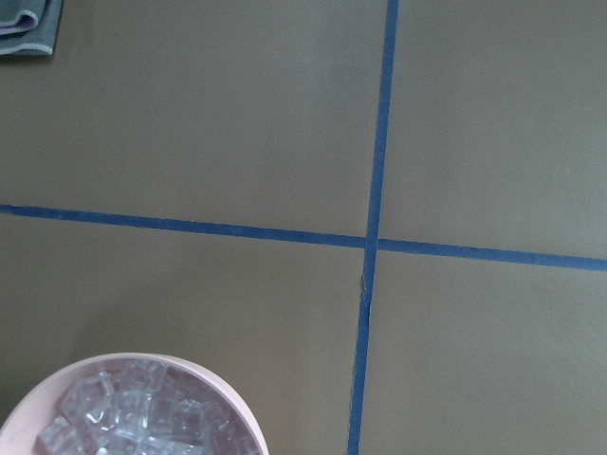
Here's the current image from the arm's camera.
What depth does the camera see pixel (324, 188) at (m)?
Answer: 0.397 m
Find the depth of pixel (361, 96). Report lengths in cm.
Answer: 40.3 cm
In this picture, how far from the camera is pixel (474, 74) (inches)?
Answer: 15.7 in
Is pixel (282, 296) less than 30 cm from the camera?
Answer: no
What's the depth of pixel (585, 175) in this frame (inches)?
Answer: 15.1 in
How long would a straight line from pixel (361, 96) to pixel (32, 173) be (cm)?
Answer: 32.0 cm
